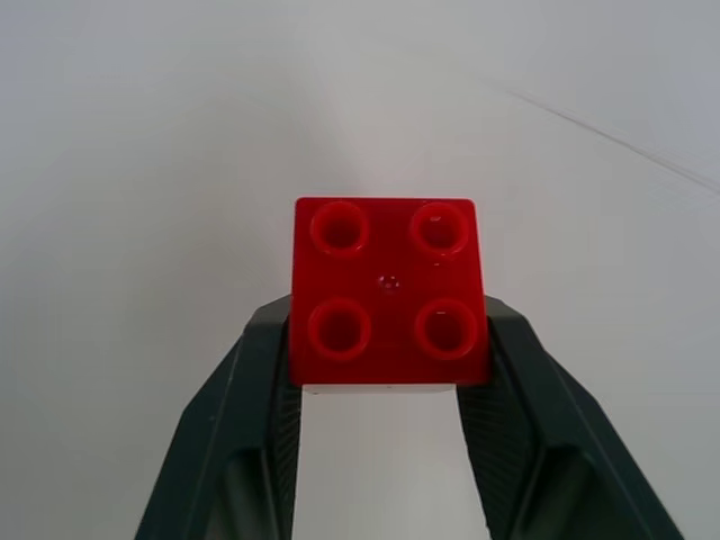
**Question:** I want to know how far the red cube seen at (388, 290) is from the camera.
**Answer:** 7.3 cm

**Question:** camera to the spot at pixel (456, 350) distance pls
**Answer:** 7.0 cm

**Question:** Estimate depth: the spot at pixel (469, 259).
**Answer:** 7.5 cm

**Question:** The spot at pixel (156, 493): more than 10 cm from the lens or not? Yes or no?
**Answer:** no

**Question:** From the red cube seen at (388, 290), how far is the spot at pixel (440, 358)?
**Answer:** 1.4 cm

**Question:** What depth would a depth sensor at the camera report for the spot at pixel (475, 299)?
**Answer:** 7.3 cm

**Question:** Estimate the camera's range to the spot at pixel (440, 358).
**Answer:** 7.0 cm

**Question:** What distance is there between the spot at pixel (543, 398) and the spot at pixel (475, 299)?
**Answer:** 1.9 cm

